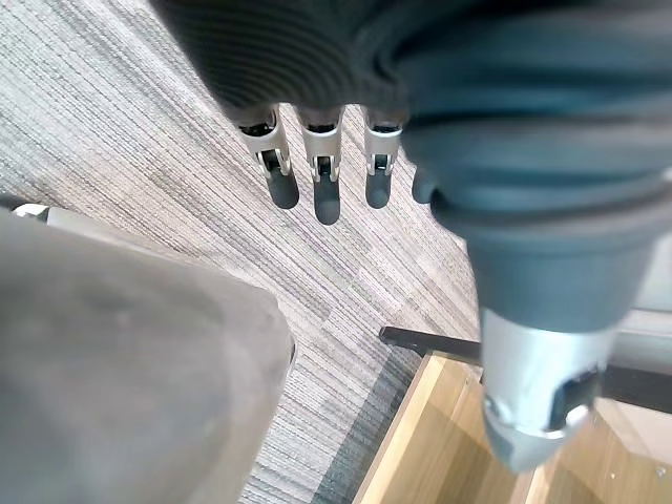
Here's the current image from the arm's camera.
**Question:** camera to the point at 46,402 longer than camera to the point at 497,432? Return JSON.
**Answer:** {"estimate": true}

**Question:** camera to the point at 276,173 longer than camera to the point at 589,287? Return JSON.
**Answer:** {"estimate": true}

**Question:** camera to the point at 376,362 longer than camera to the point at 435,455? Return JSON.
**Answer:** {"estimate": true}

**Question:** From this vantage point, how far off is the point at 498,438? Use centimetres. A rough figure will do. Return JSON.
**Answer:** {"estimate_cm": 6}

**Question:** Measure how far the point at 498,438 and the point at 376,362 are from each other. Use centimetres. A rough figure will do. Return JSON.
**Answer:** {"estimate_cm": 47}

